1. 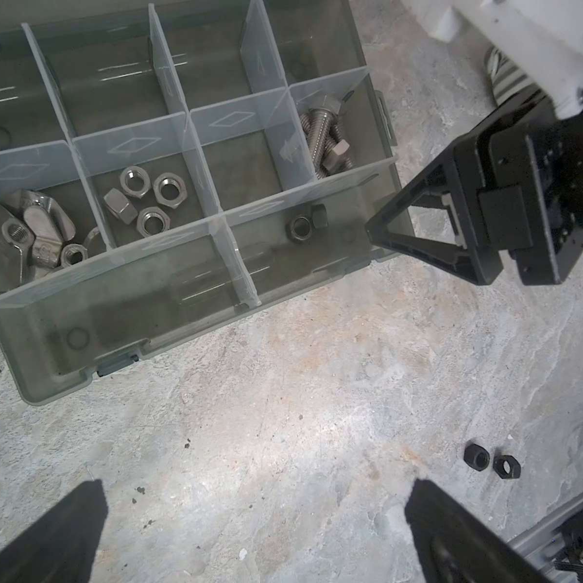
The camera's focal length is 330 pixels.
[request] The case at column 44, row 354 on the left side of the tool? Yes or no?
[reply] Yes
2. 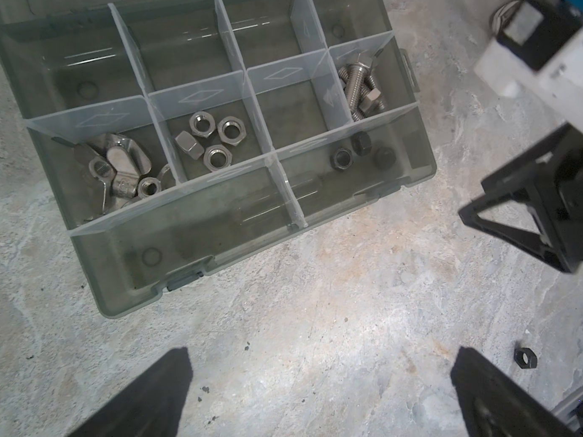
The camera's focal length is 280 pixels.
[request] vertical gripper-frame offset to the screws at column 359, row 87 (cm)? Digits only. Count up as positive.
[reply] 5.5
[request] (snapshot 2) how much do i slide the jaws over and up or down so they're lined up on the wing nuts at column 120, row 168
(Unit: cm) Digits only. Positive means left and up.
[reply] 15.8, 0.8
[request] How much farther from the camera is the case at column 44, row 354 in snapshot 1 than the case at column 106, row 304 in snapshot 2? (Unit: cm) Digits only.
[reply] 3.4
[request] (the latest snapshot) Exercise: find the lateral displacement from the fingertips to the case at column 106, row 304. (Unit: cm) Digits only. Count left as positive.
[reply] 14.9
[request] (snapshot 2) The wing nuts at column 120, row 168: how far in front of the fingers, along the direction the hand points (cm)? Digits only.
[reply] 15.2
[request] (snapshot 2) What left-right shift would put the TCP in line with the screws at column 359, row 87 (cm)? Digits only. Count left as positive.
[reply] -3.9
